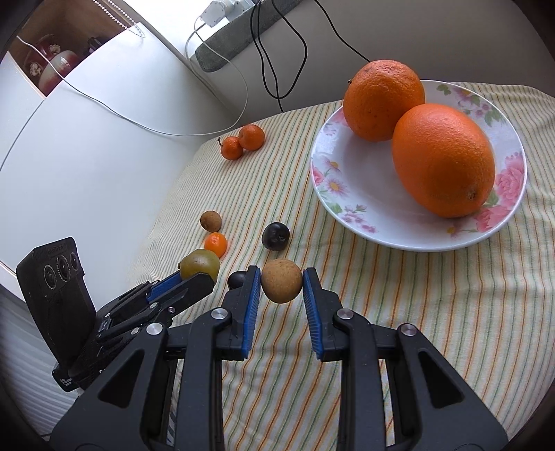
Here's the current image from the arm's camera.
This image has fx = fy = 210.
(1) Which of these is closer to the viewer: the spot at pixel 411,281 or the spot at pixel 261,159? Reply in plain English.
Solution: Looking at the spot at pixel 411,281 and the spot at pixel 261,159, what sits nearer the lens is the spot at pixel 411,281.
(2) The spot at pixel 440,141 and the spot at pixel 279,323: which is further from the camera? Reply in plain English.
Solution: As for the spot at pixel 440,141 and the spot at pixel 279,323, the farther away is the spot at pixel 279,323.
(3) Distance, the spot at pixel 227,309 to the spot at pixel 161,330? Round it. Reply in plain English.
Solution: A string stretched from the spot at pixel 227,309 to the spot at pixel 161,330 would measure 3 cm.
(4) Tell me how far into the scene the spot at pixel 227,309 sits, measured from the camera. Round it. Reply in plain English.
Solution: The spot at pixel 227,309 appears at a camera distance of 8 cm.
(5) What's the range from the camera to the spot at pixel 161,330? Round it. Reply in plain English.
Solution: The picture puts the spot at pixel 161,330 at a depth of 6 cm.
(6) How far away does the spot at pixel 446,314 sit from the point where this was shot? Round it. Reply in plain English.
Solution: Along the camera's viewing axis, the spot at pixel 446,314 is 8 cm out.
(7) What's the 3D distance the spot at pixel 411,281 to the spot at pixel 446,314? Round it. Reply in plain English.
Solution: The direct distance between the spot at pixel 411,281 and the spot at pixel 446,314 works out to 3 cm.
